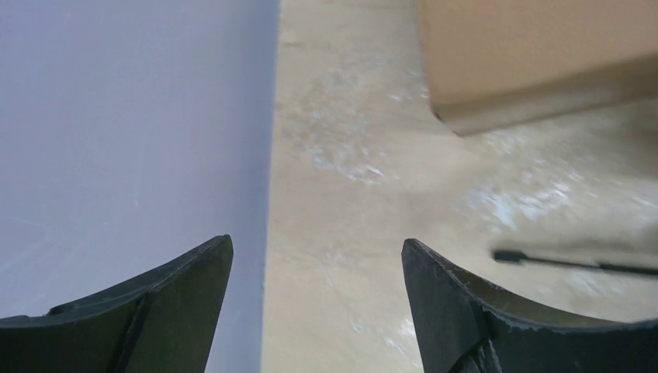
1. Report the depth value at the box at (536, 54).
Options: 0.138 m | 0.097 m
0.138 m
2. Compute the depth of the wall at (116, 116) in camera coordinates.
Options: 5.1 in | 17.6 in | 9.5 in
9.5 in
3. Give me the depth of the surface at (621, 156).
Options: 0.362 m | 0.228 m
0.228 m
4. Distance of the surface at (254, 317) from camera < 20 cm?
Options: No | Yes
No
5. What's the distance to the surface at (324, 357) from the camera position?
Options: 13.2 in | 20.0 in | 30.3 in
13.2 in
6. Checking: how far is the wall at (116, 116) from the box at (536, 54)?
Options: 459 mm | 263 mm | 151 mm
263 mm
